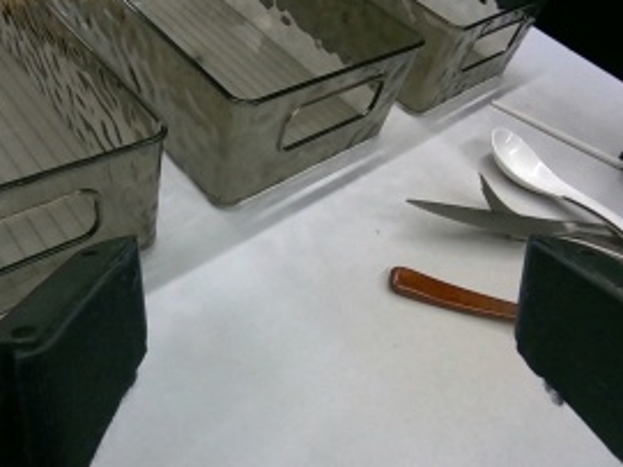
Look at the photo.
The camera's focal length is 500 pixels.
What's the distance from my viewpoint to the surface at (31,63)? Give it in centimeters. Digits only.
29.7
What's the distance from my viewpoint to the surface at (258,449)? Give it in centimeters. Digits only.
21.0
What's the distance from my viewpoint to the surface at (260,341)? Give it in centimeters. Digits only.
24.1
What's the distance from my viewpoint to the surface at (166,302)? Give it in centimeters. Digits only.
24.1
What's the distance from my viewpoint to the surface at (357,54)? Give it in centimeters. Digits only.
35.5
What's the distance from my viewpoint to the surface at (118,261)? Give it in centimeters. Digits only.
8.4
